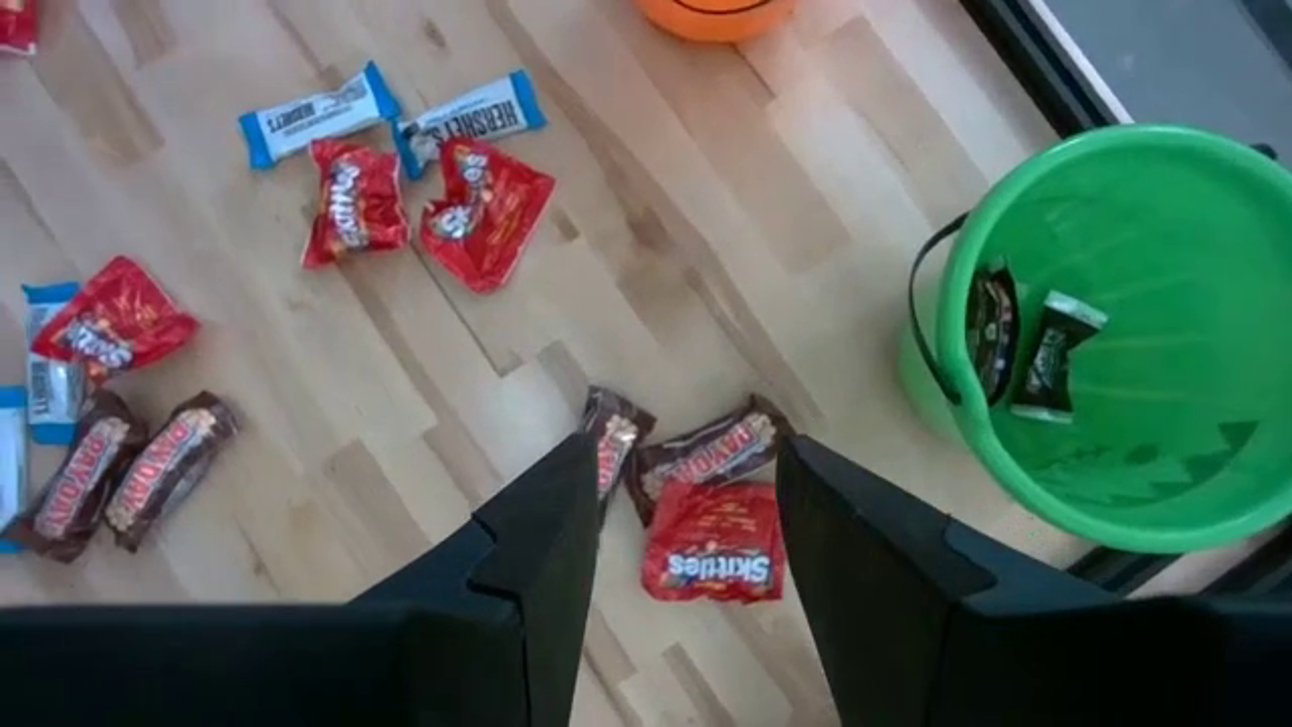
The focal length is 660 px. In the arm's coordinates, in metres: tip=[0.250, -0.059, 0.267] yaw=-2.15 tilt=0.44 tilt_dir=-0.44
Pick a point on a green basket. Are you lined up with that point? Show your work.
Green basket: pixel (1111, 344)
Going straight down, the gripper lands at: (693, 430)
Gap right in the image ≈ 0.229 m
Gap up in the image ≈ 0.048 m
Image right, in the arm's axes = (cos(yaw), sin(yaw)) = (cos(-2.15), sin(-2.15)) = (-0.547, -0.837)
Image up, in the arm's axes = (-sin(yaw), cos(yaw)) = (0.837, -0.547)
Move = gap right × image right + gap up × image up = 0.229 × (-0.547, -0.837) + 0.048 × (0.837, -0.547) = (-0.085, -0.218) m
New position = tip + move = (0.250, -0.059) + (-0.085, -0.218) = (0.165, -0.277) m
Length of the move = √((-0.085)² + (-0.218)²) = 0.234 m
Lined up (within 0.02 m)? 0.234 ≥ 0.02, so no
